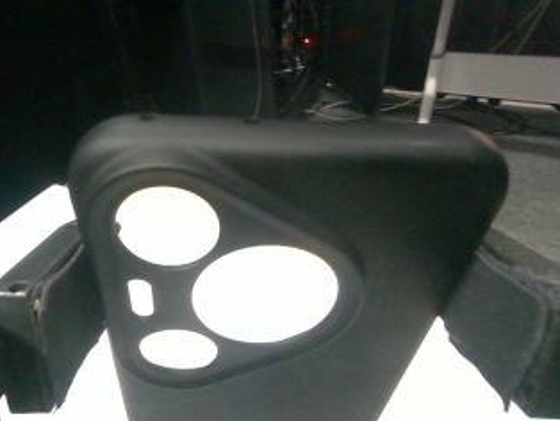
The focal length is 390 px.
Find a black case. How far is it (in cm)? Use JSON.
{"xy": [373, 193], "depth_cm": 6.9}
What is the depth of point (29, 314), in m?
0.066
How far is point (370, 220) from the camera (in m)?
0.071
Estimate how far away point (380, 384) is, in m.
0.094
